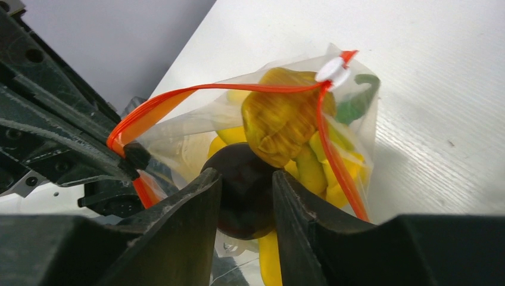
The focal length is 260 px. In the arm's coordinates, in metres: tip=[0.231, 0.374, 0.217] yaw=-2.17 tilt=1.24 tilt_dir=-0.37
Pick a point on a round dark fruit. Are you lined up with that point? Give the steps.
Round dark fruit: pixel (246, 223)
Spot straight below the gripper: (246, 173)
Error right in the image ≈ 0.002 m
Error up in the image ≈ -0.028 m
Image right, in the arm's axes = (cos(yaw), sin(yaw)) = (cos(-2.17), sin(-2.17)) = (-0.564, -0.826)
Image up, in the arm's axes = (-sin(yaw), cos(yaw)) = (0.826, -0.564)
Move = error right × image right + error up × image up = 0.002 × (-0.564, -0.826) + (-0.028) × (0.826, -0.564) = (-0.024, 0.014) m
Goal = tip + move = (0.231, 0.374) + (-0.024, 0.014) = (0.207, 0.388) m
Distance to move = √((-0.024)² + 0.014²) = 0.028 m
Lined up (within 0.02 m)? 0.028 ≥ 0.02, so no
